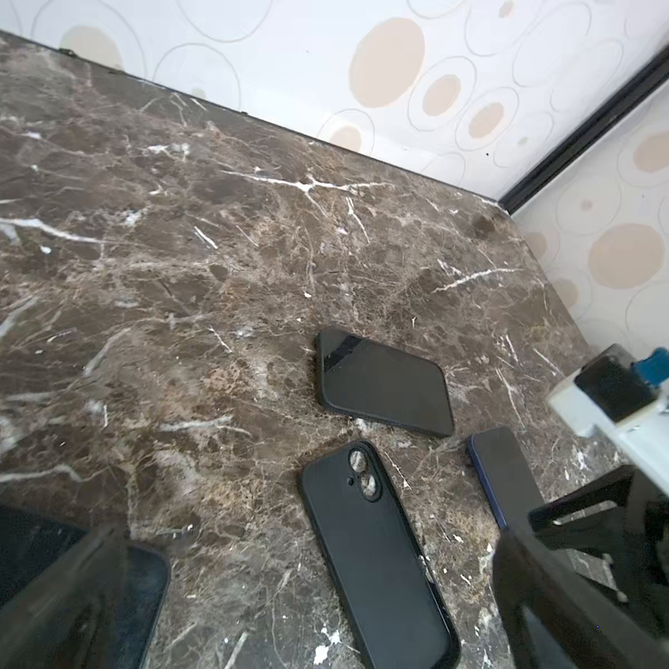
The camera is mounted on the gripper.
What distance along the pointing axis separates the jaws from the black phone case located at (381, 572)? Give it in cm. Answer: 10.3
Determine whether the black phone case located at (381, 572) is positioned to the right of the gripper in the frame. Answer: Yes.
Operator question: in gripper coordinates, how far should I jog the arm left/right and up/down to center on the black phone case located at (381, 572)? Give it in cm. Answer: right by 5.4 / down by 16.9
